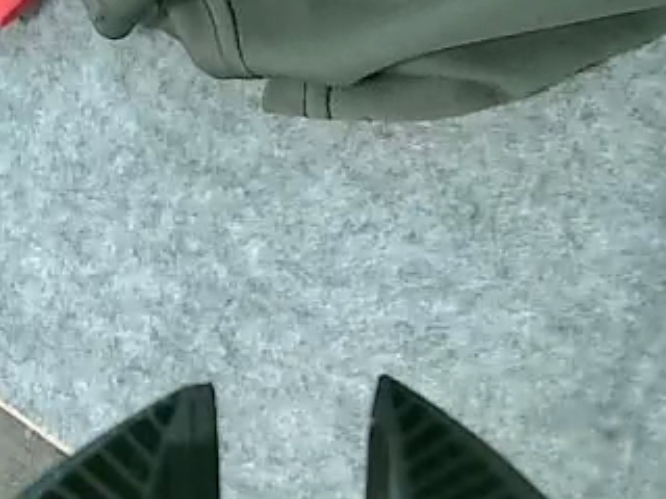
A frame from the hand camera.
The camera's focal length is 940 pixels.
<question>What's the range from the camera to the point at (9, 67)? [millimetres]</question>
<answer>294 mm</answer>
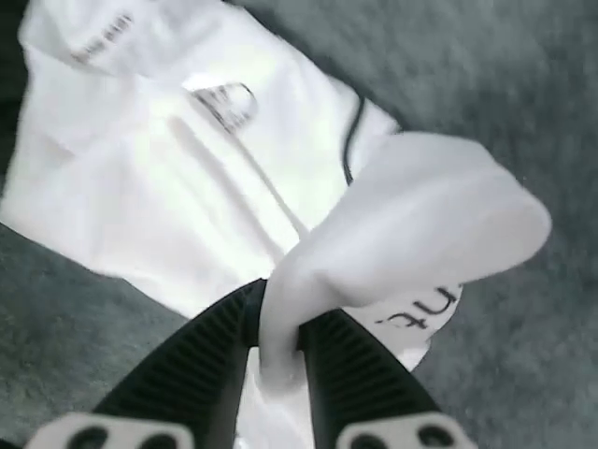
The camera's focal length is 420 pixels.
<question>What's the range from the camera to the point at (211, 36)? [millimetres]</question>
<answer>174 mm</answer>
